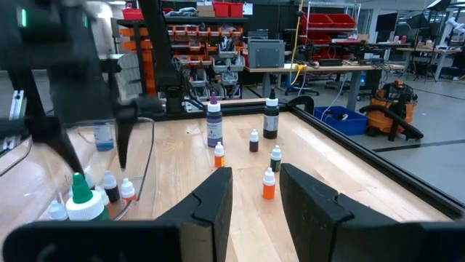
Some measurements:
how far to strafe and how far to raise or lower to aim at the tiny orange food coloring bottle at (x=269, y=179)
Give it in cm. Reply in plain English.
4.2 cm to the right and 13.4 cm down to line up with the tiny orange food coloring bottle at (x=269, y=179).
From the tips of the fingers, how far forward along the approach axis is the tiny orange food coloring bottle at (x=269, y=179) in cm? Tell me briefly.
20.9 cm in the pointing direction.
